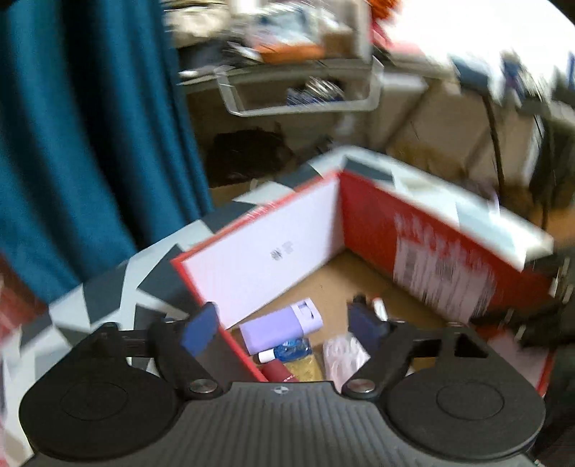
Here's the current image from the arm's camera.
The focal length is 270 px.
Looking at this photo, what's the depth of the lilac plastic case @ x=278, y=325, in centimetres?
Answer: 27.2 centimetres or so.
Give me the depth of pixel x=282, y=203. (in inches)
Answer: 10.9 inches or so.
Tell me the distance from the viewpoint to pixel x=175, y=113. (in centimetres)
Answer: I'd estimate 48.0 centimetres.
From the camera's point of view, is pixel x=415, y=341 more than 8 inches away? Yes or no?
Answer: No
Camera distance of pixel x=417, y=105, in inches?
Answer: 25.2 inches.
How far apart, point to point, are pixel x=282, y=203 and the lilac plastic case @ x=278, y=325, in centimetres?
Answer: I'd say 12.7 centimetres.
